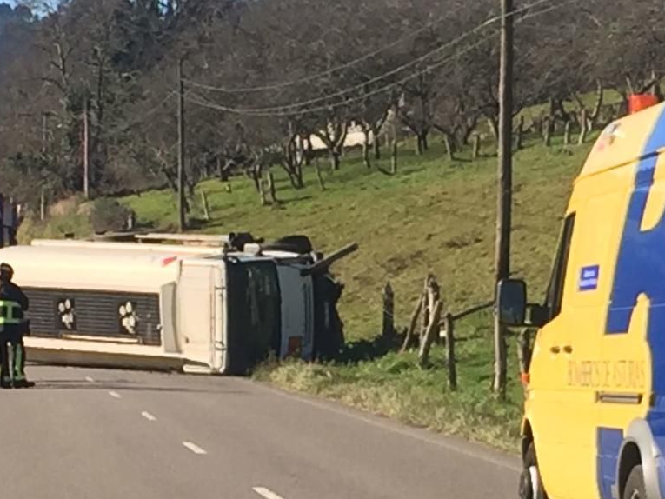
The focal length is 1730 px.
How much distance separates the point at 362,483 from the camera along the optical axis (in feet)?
49.4

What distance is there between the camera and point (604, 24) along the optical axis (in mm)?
58844

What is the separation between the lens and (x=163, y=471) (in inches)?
617

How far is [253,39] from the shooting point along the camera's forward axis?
240 ft

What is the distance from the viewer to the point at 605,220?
9.91 m

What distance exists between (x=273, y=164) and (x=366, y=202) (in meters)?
15.7

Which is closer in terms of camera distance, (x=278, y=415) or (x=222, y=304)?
(x=278, y=415)

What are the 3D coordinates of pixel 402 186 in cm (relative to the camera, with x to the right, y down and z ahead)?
(246, -223, 6114)

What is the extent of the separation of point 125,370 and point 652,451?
25.9 metres

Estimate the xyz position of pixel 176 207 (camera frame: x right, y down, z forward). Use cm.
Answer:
(-652, -176, 7195)

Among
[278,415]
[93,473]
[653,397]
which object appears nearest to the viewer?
[653,397]

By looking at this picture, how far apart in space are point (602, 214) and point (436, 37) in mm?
59989

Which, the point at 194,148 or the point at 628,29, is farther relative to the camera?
the point at 194,148

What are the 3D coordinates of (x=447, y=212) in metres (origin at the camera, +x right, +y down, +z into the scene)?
(3.51, -1.13, 52.86)

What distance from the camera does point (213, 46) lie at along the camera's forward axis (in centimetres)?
7764

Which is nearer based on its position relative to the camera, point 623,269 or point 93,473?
point 623,269

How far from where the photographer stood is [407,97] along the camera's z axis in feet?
233

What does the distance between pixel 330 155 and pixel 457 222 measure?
25.6 m

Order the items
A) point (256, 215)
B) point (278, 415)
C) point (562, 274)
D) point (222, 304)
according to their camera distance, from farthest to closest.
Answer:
point (256, 215)
point (222, 304)
point (278, 415)
point (562, 274)

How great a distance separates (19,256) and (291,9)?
132 ft

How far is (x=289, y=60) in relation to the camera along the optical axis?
70.2 m

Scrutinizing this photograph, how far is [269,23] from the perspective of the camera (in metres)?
73.0

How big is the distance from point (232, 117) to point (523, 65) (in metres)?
12.2
